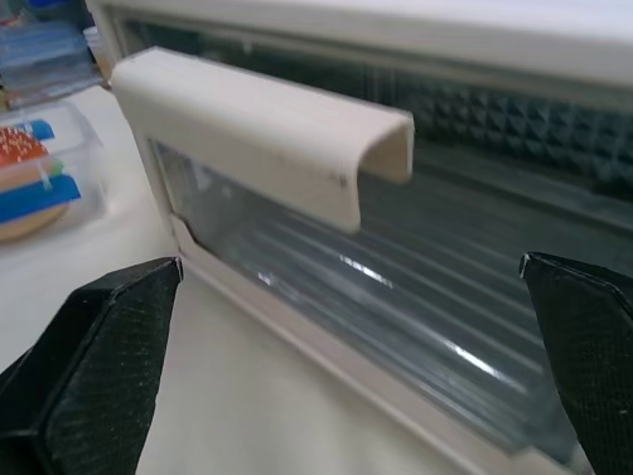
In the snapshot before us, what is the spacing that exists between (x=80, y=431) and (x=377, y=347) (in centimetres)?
18.8

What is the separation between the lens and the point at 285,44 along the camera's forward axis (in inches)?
6.63

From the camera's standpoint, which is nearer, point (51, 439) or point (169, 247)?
point (51, 439)

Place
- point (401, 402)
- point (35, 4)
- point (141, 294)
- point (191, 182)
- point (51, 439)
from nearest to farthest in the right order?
point (51, 439)
point (141, 294)
point (401, 402)
point (191, 182)
point (35, 4)

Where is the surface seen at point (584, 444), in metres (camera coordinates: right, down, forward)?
(0.042, 0.033, 0.077)

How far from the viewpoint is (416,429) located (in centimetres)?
20.8

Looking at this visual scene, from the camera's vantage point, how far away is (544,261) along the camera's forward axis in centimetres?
9.4

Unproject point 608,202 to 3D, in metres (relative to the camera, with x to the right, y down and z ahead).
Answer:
(0.181, -0.022, 0.304)

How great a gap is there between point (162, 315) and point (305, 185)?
5.9 centimetres

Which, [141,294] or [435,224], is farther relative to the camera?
[435,224]

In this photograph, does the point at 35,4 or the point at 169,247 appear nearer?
the point at 169,247

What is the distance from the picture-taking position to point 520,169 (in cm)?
33.9

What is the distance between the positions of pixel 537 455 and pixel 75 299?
0.525 ft

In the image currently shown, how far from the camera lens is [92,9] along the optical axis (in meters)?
0.241

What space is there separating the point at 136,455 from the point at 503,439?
0.155 m

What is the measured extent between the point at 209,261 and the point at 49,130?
0.271 metres

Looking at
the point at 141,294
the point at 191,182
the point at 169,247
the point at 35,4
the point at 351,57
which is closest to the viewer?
the point at 141,294

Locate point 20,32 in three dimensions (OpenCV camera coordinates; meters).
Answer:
(-0.624, -0.434, 1.067)

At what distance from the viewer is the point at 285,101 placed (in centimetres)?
14.7

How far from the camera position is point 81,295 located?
0.075 metres

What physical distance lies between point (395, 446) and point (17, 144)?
0.357 metres

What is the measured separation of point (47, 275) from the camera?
1.206 ft

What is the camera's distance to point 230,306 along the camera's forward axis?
1.033 feet
